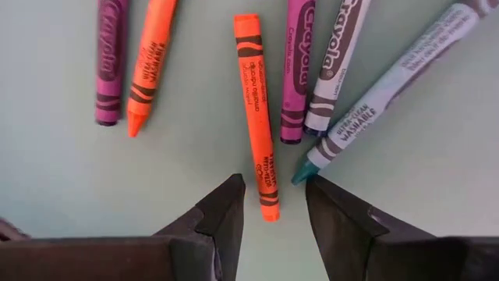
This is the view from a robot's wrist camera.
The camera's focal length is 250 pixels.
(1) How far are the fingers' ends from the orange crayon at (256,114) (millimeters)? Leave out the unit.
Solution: 36
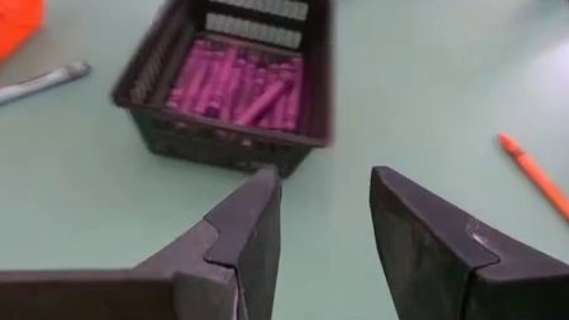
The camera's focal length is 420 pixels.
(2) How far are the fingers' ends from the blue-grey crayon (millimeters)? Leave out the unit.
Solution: 226
